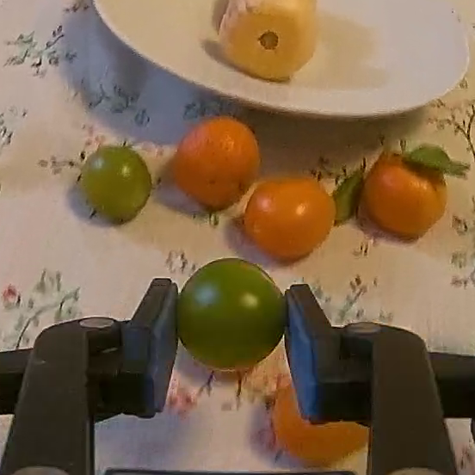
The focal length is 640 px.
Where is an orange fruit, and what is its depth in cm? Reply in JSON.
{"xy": [217, 157], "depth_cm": 26.1}
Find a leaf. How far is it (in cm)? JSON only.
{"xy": [432, 157], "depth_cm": 27.2}
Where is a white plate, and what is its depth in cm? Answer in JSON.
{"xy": [394, 44], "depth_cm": 36.7}
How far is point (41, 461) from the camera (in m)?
0.064
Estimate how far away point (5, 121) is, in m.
0.280
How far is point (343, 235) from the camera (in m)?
0.279
